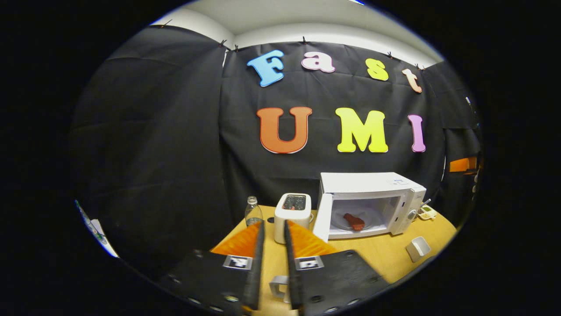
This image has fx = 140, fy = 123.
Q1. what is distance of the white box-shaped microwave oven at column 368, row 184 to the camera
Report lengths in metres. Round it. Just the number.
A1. 0.40

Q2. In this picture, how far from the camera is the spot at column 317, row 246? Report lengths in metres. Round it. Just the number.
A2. 0.09

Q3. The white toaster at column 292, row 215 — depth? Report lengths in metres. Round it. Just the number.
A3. 0.39

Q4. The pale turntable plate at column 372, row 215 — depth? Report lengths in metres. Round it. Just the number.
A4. 0.48

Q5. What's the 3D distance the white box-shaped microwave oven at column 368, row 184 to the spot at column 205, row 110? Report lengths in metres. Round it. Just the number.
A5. 0.83

